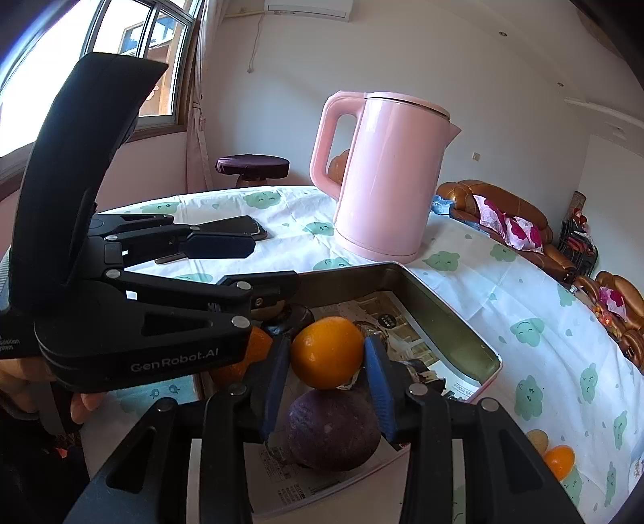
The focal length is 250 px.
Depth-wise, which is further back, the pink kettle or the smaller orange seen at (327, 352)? pink kettle
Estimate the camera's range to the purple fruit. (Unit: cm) 9.4
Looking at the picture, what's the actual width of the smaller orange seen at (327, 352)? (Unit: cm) 3.8
